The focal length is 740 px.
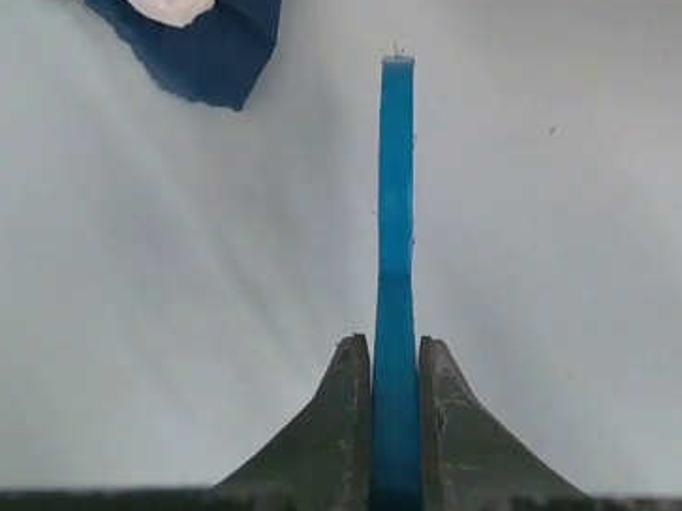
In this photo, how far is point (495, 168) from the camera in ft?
0.936

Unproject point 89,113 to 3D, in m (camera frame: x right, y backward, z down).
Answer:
(-0.103, -0.312, -0.058)

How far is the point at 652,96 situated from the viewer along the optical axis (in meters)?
0.270

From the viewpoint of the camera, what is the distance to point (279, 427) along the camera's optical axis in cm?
32.0

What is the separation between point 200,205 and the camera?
0.310 m

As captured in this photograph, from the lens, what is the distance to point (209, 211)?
0.309 meters

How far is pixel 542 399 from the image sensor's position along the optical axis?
29.8 cm

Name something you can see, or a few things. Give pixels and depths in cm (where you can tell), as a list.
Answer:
- table (647, 265): 28.1 cm
- brush (397, 209)

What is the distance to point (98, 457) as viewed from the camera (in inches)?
13.29

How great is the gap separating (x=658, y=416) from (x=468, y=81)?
0.156 meters

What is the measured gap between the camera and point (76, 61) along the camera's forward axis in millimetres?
309

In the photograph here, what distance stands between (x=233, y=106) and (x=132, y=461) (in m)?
0.163

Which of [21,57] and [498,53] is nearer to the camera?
[498,53]

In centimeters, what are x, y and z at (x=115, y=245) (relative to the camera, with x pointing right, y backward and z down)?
(-9.5, -31.9, -0.4)

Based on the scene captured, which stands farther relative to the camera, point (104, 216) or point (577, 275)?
point (104, 216)

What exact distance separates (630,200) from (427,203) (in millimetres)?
80

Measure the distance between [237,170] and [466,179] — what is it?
93mm

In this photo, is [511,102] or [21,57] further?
[21,57]
